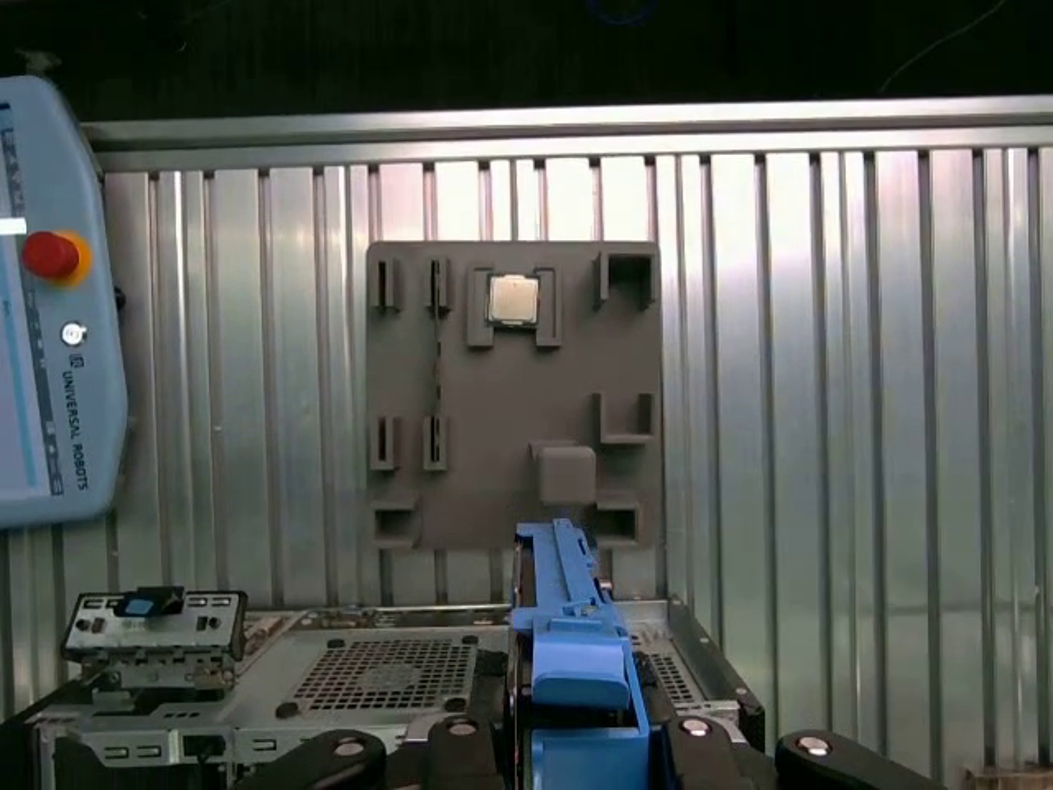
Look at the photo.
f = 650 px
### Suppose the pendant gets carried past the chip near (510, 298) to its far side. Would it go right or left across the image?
right

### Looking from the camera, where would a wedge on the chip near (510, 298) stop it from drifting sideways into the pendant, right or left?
left

